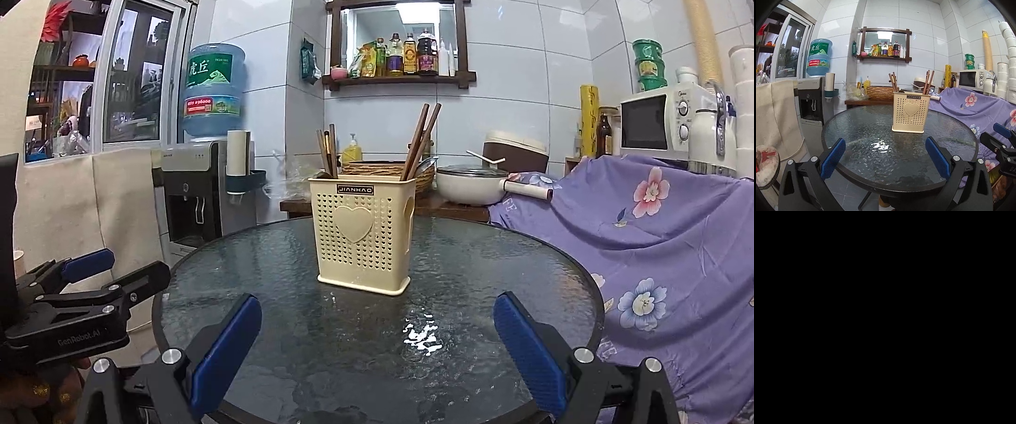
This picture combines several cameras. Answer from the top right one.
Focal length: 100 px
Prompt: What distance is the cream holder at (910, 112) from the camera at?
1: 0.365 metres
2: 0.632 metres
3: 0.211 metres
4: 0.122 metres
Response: 1

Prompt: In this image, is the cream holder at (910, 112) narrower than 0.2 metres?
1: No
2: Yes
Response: 2

